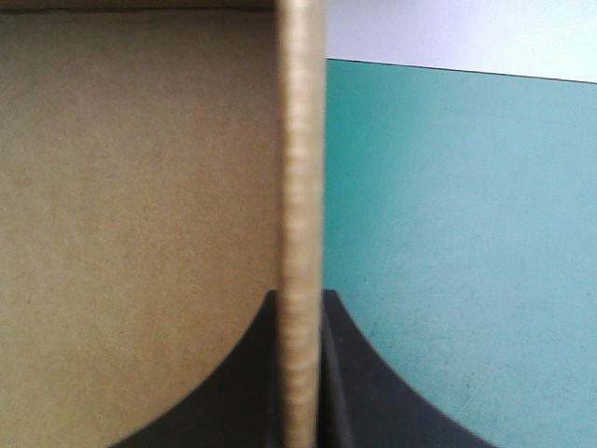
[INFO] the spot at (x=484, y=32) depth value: 50.7cm
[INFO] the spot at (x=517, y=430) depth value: 32.6cm
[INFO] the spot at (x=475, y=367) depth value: 35.2cm
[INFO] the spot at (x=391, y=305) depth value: 38.9cm
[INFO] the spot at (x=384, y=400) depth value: 7.2cm
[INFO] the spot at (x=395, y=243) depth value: 41.4cm
